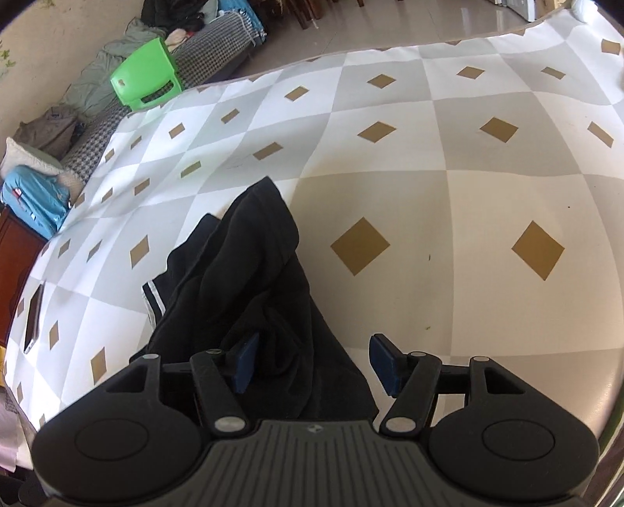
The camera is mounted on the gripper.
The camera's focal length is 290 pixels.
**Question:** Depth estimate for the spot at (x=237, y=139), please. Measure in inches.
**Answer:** 19.3

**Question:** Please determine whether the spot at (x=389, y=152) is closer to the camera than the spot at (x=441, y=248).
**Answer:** No

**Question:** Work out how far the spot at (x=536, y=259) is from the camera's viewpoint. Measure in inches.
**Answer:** 7.6

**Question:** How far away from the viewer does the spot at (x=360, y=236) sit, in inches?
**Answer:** 10.3

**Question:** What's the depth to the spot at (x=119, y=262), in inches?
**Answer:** 15.5

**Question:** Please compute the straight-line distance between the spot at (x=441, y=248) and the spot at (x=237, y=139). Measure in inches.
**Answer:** 16.7

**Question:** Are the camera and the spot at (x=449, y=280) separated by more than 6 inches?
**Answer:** Yes

